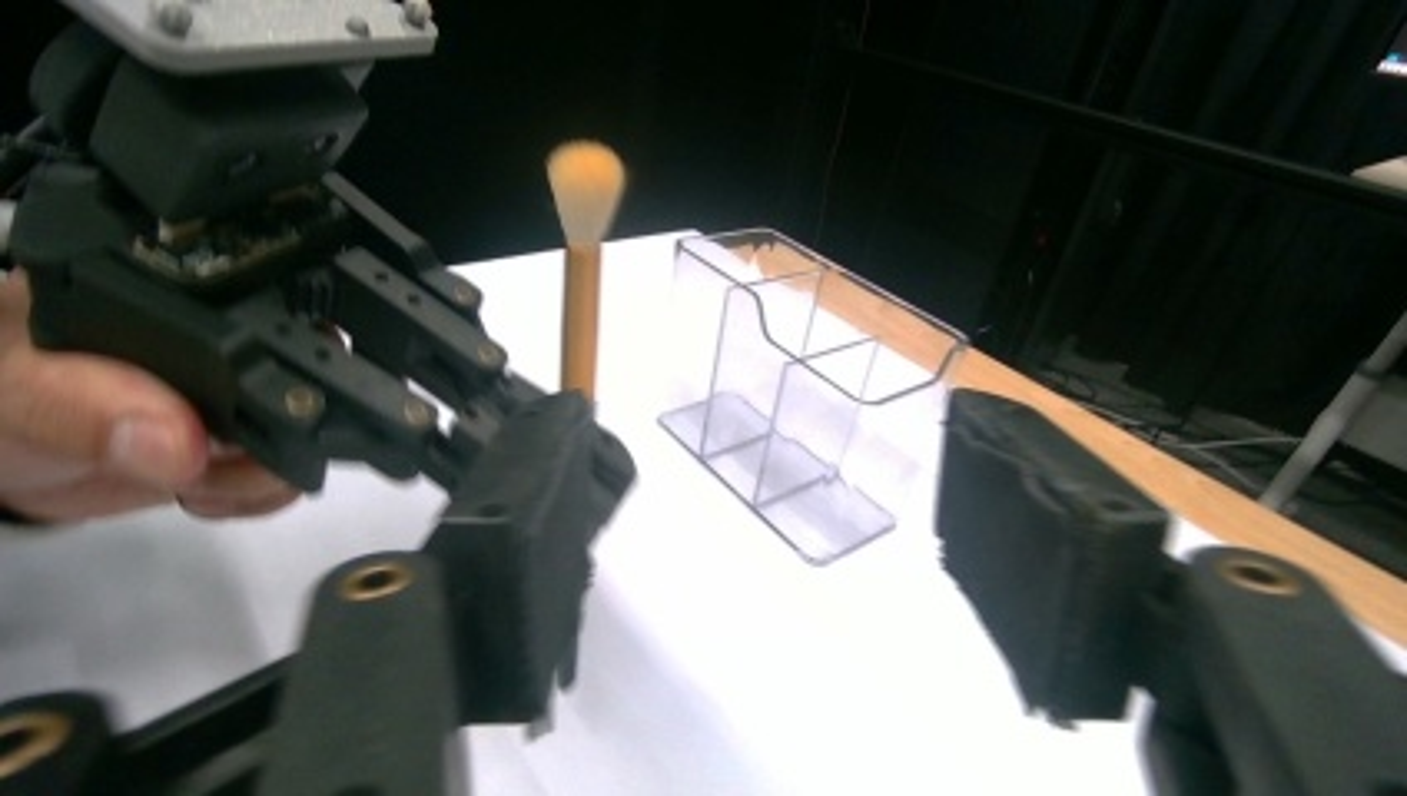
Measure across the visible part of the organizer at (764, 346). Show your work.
Real span ≈ 11.4 cm
Edges: (732, 489), (850, 274)
Apparent span = √((850 − 732)² + (489 − 274)²) = 245 px
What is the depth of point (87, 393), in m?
0.129
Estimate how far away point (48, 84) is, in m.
0.127
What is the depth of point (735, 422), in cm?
33.0
